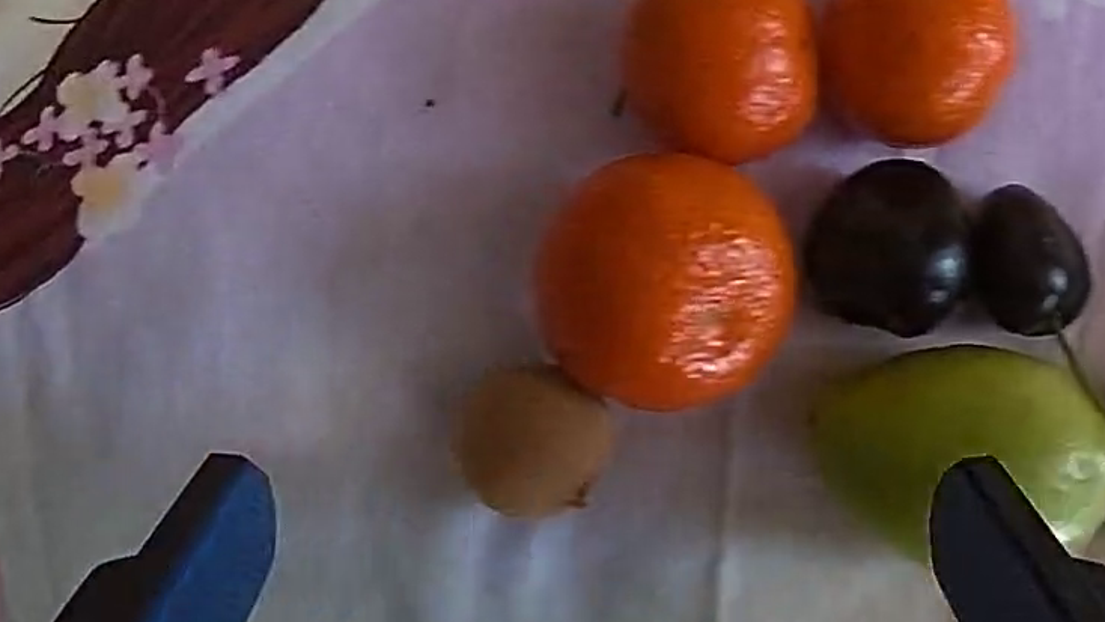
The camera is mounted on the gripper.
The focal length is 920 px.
Is the small round brown fruit seen at (529,437) too broad to fit between fingers with a 60 millimetres opening?
Answer:
No
The green fruit seen at (898,423) stays put; if you carried the pink cartoon-print cloth seen at (60,50) there, would you move it right or left across the image?
Answer:
Right
Tell me whether the small round brown fruit seen at (529,437) is left or right of the pink cartoon-print cloth seen at (60,50) in the image.
Answer:
Right
Considering only the image's vertical axis, to reach the green fruit seen at (898,423), which way does the pink cartoon-print cloth seen at (60,50) need to move?
Answer:
Down
